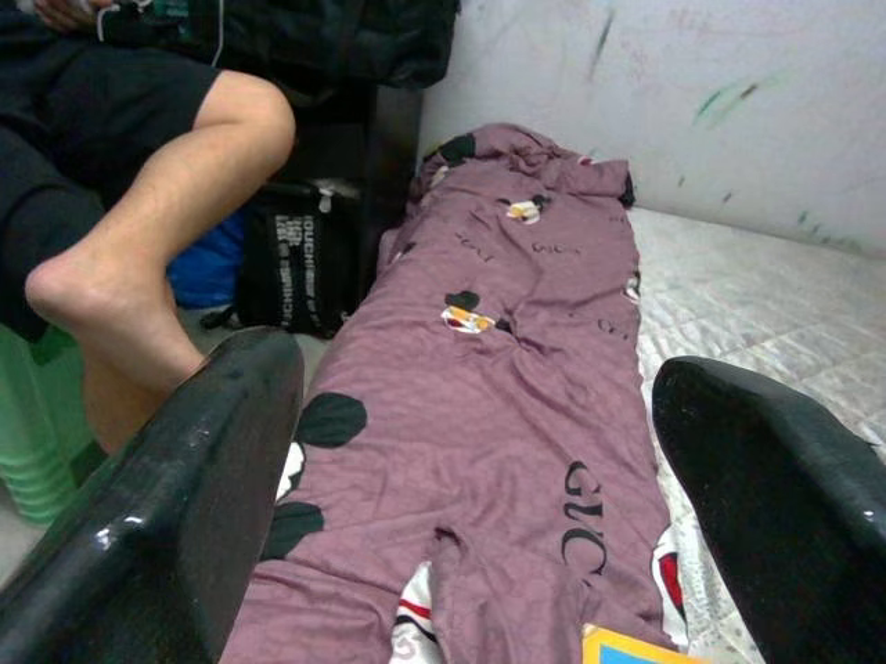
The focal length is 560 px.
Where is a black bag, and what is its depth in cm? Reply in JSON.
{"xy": [385, 42], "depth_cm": 97.2}
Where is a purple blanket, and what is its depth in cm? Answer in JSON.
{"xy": [472, 435], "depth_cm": 62.2}
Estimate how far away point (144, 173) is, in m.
0.685
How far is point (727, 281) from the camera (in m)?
1.106
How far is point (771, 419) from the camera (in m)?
0.069
